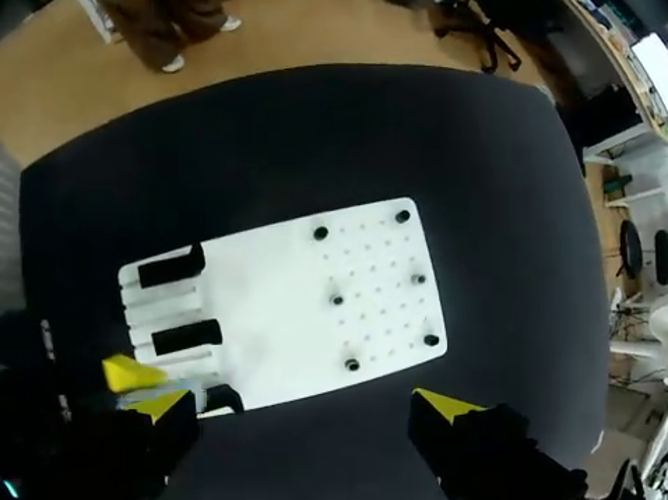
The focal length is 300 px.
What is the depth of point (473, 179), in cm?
28.5
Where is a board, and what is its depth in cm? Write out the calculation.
Position in the image: (306, 300)
Endpoints: (262, 227), (305, 396)
Span in the image = √((305 - 262)² + (396 - 227)²) = 174 px
Real span ≈ 15.8 cm
Distance = focal length × real span / span in the image = 300 × 15.8 / 174 = 27.2 cm
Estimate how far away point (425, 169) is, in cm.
27.9
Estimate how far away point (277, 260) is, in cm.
25.8
